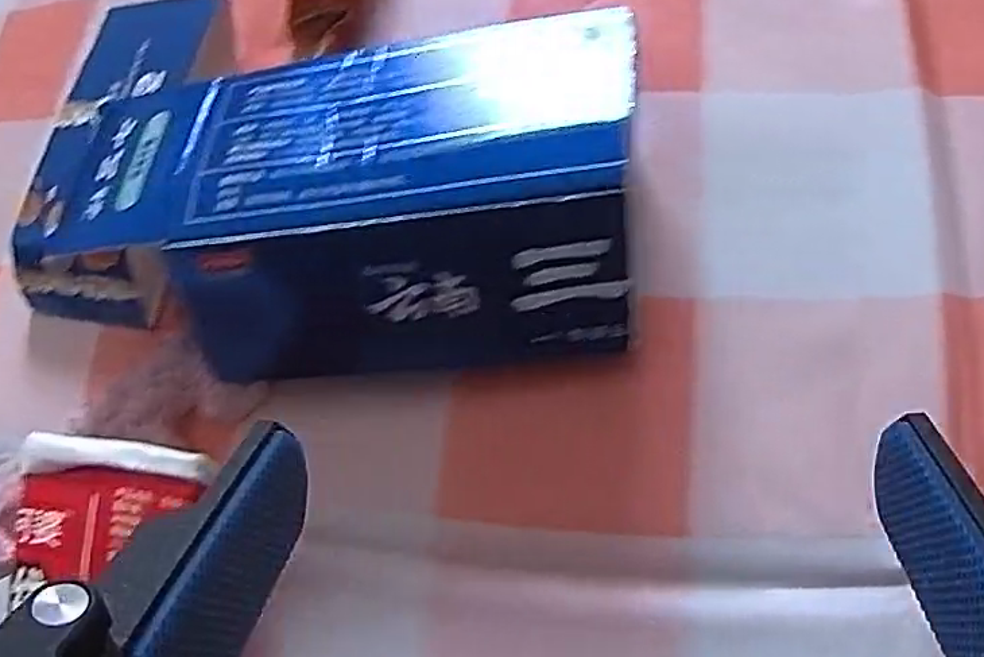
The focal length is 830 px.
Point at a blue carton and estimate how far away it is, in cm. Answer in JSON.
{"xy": [387, 207], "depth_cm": 16.4}
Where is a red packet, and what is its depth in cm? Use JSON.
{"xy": [86, 493], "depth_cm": 14.7}
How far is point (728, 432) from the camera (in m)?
0.176
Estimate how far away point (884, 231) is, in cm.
19.0
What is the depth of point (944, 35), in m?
0.211
